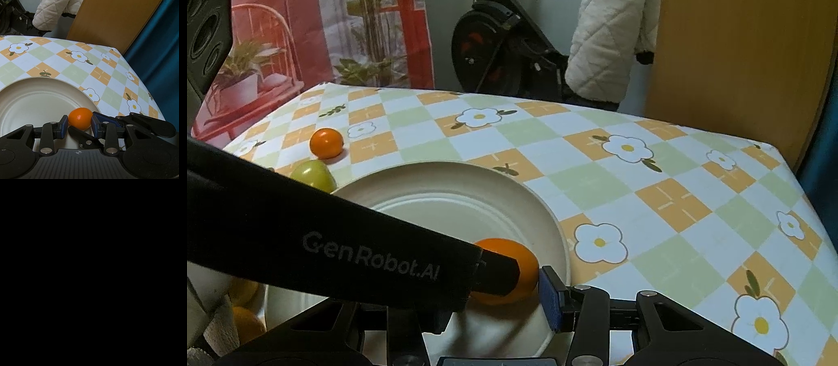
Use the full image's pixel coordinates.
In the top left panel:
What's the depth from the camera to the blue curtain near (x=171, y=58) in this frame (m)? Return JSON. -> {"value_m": 0.401}
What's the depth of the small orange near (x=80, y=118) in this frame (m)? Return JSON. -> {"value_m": 0.157}
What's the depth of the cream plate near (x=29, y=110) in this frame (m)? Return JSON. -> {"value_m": 0.158}
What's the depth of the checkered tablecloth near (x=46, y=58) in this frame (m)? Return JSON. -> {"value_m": 0.259}
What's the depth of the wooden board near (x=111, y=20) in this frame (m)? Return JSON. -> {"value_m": 0.443}
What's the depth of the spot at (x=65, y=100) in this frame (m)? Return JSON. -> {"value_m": 0.199}
